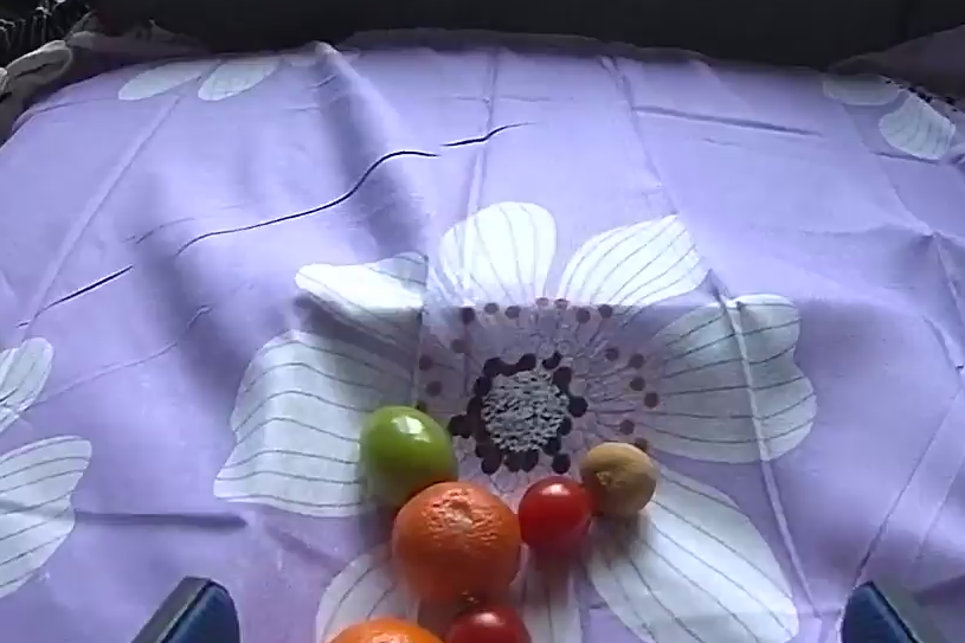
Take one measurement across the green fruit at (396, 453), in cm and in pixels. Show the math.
Real span ≈ 3.3 cm
Edges: (363, 472), (445, 428)
Span in pixels = √((445 − 363)² + (472 − 428)²) = 93 px
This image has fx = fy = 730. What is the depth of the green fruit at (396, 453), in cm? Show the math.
Depth = focal length × real span / span in pixels = 730 × 3.3 / 93 = 25.9 cm
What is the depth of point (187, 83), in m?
0.474
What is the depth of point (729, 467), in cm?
27.5
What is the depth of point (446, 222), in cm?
34.1
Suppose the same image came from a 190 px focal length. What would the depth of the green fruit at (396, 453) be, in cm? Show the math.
Depth = focal length × real span / span in pixels = 190 × 3.3 / 93 = 6.7 cm
